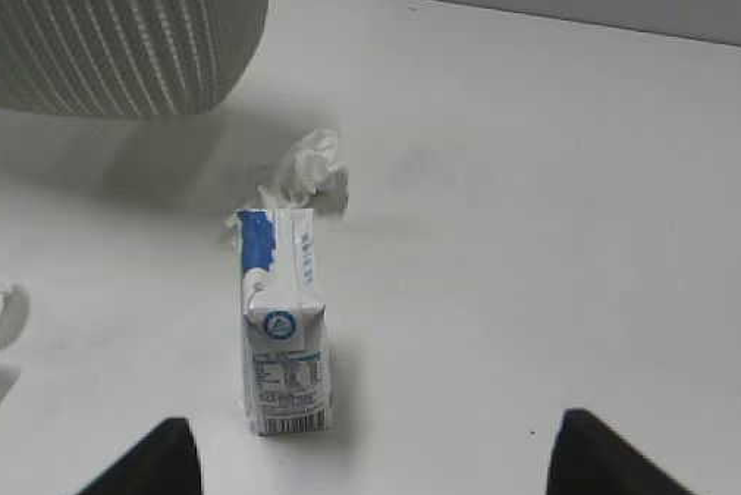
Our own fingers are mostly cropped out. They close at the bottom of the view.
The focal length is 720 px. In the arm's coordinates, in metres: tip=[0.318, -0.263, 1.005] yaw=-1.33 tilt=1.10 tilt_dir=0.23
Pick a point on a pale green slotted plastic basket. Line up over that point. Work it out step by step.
Pale green slotted plastic basket: at (99, 49)
Going straight down, the gripper lands: below the picture
Gap right in the picture ≈ -0.139 m
Gap up in the picture ≈ 0.295 m
Picture right, in the arm's axes = (cos(yaw), sin(yaw)) = (cos(-1.33), sin(-1.33)) = (0.238, -0.971)
Picture up, in the arm's axes = (-sin(yaw), cos(yaw)) = (0.971, 0.238)
Move = gap right · picture right + gap up · picture up = -0.139 · (0.238, -0.971) + 0.295 · (0.971, 0.238) = (0.253, 0.205) m
New position = tip + move = (0.318, -0.263) + (0.253, 0.205) = (0.571, -0.058) m
Distance to move = √(0.253² + 0.205²) = 0.326 m
Lined up before moving (within 0.02 m)? 0.326 ≥ 0.02, so no
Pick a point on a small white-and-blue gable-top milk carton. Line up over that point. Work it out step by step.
Small white-and-blue gable-top milk carton: at (282, 323)
Going straight down, the gripper lands: below the picture
Gap right in the picture ≈ -0.034 m
Gap up in the picture ≈ 0.124 m
Picture right, in the arm's axes = (cos(yaw), sin(yaw)) = (cos(-1.33), sin(-1.33)) = (0.238, -0.971)
Picture up, in the arm's axes = (-sin(yaw), cos(yaw)) = (0.971, 0.238)
Move = gap right · picture right + gap up · picture up = -0.034 · (0.238, -0.971) + 0.124 · (0.971, 0.238) = (0.112, 0.063) m
New position = tip + move = (0.318, -0.263) + (0.112, 0.063) = (0.430, -0.200) m
Distance to move = √(0.112² + 0.063²) = 0.129 m
Lined up before moving (within 0.02 m)? 0.129 ≥ 0.02, so no
